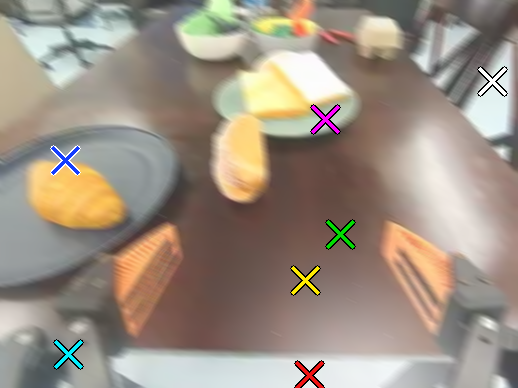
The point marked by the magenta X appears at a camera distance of seventeen inches.
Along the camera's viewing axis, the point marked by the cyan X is four inches out.
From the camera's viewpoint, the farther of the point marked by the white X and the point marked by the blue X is the point marked by the white X.
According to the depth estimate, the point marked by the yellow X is ten inches from the camera.
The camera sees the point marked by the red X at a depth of thirty-one inches.
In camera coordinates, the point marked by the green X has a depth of eleven inches.
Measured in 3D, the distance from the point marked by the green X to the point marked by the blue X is fifteen inches.
